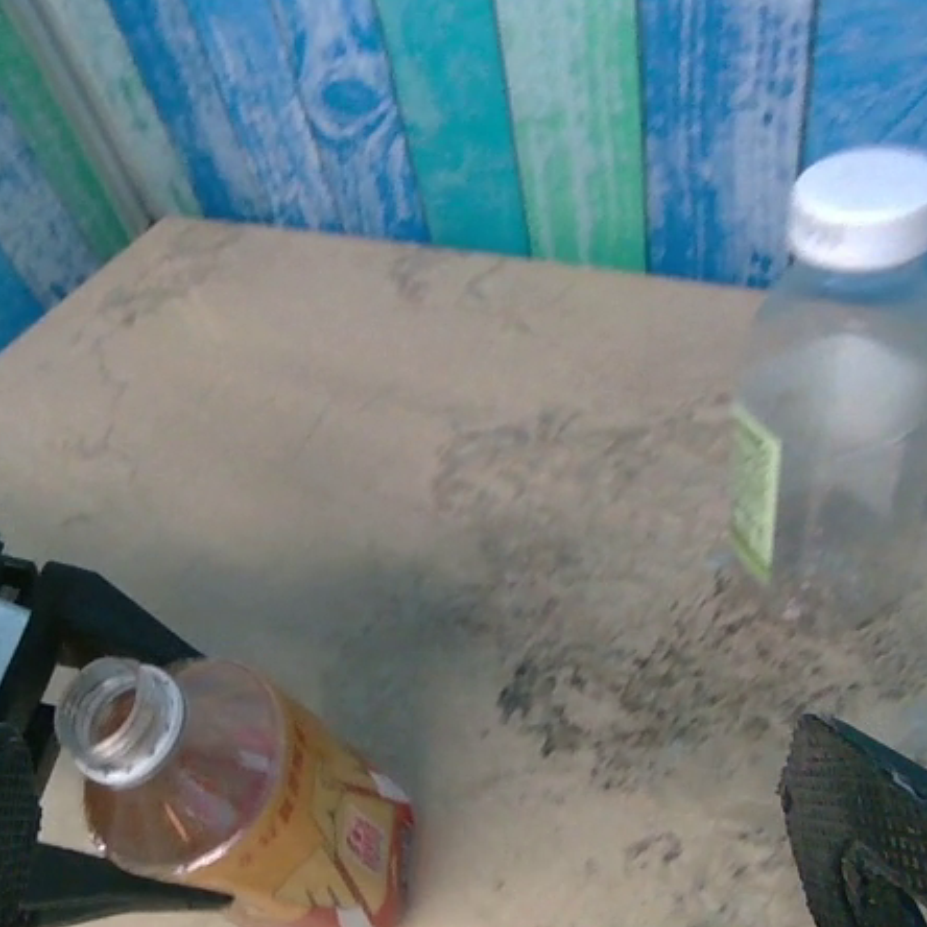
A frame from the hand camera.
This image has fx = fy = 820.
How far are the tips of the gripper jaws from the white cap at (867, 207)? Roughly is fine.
21 cm

